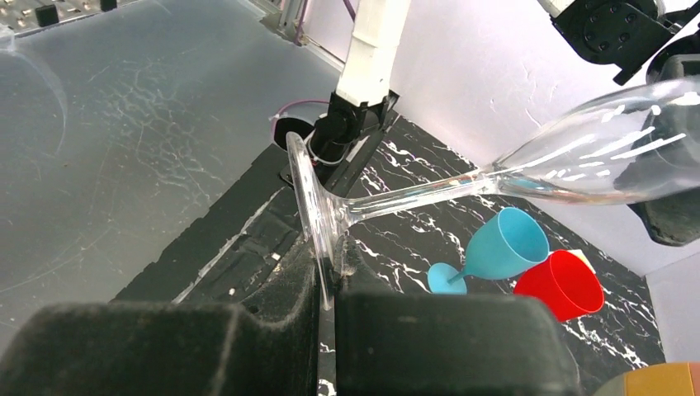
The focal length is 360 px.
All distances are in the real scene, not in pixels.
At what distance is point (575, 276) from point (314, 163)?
41.6cm

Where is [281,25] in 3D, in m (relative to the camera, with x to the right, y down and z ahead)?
(-0.156, -0.399, 0.807)

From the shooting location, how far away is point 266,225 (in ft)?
1.659

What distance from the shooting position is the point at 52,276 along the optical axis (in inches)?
14.36

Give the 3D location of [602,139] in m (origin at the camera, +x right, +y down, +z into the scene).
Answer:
(0.110, -0.027, 0.155)

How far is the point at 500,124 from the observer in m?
0.775

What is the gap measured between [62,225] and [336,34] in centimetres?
64.5

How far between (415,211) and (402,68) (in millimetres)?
341

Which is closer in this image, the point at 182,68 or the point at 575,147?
the point at 575,147

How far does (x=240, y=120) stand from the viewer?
0.599m

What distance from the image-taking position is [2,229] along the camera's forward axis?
0.372m

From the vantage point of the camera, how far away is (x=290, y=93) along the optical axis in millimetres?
694

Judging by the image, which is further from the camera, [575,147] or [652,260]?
[652,260]

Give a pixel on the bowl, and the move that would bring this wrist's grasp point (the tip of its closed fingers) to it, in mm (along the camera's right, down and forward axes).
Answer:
[603,157], offset (118, -37, 5)

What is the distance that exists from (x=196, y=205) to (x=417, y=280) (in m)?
0.342

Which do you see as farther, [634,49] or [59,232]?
[59,232]

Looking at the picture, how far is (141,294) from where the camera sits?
389 mm

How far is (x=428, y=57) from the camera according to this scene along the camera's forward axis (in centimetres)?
75.0
